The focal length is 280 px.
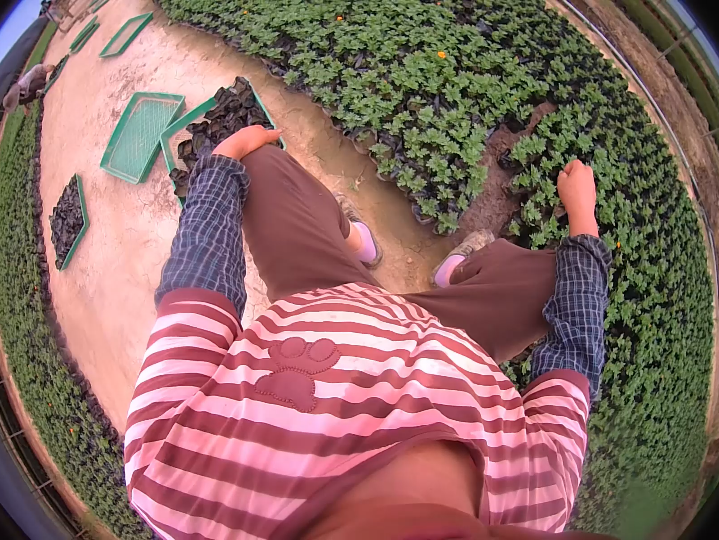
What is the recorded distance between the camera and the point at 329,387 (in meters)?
0.194

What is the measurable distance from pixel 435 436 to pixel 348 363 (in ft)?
0.311

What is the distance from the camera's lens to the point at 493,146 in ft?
2.693

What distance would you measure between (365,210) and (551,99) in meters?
0.952

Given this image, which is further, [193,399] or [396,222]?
[396,222]

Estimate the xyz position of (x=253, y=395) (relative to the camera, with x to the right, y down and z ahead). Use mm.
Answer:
(-76, 90, 175)

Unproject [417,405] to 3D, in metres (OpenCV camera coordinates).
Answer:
(0.046, 0.105, 0.194)

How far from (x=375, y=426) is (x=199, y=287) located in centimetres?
20.9

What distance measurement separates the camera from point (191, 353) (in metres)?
0.191

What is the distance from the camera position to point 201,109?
794 mm

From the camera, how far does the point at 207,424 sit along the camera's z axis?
0.480 ft

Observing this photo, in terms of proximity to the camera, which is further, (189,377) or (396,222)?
(396,222)

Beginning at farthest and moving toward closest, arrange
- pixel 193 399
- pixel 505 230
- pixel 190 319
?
pixel 505 230 > pixel 190 319 > pixel 193 399

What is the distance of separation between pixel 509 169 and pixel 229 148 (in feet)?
2.693

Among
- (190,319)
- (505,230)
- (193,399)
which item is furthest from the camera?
(505,230)

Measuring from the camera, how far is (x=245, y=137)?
399mm

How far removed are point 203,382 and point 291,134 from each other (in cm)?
85.4

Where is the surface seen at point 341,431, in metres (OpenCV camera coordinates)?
(-0.012, 0.107, 0.161)

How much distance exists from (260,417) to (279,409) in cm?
1.5

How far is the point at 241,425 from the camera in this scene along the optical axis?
6.02 inches

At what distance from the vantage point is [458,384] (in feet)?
0.780

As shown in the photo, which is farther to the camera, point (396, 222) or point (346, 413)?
point (396, 222)

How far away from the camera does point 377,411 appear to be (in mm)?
181
